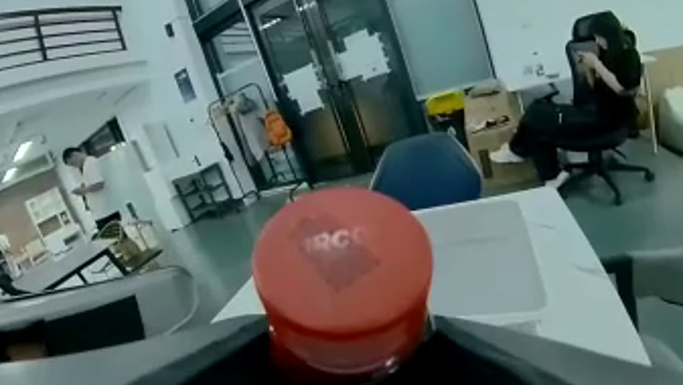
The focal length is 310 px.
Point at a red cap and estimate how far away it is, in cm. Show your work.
Position in the image: (343, 260)
Edges: (254, 282), (430, 282)
Size in pixels = 430 − 254 = 176 px
Actual size ≈ 6.5 cm
Depth = focal length × actual size / size in pixels = 310 × 6.5 / 176 = 11.4 cm
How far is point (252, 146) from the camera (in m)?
3.402
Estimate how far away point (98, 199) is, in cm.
246.6
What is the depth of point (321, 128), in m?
3.684
